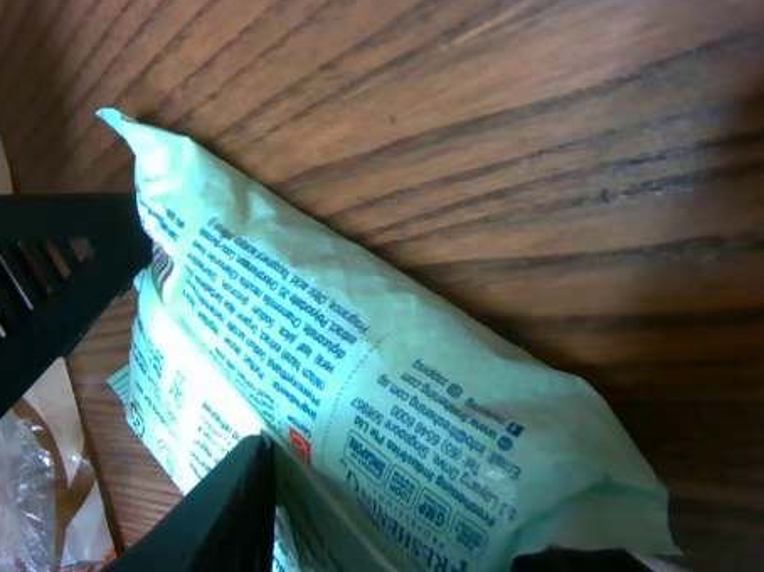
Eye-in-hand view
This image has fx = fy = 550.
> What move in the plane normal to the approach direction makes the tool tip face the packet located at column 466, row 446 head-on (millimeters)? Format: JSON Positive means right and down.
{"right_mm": 11, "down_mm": -17}
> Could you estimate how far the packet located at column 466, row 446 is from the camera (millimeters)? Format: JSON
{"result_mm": 75}
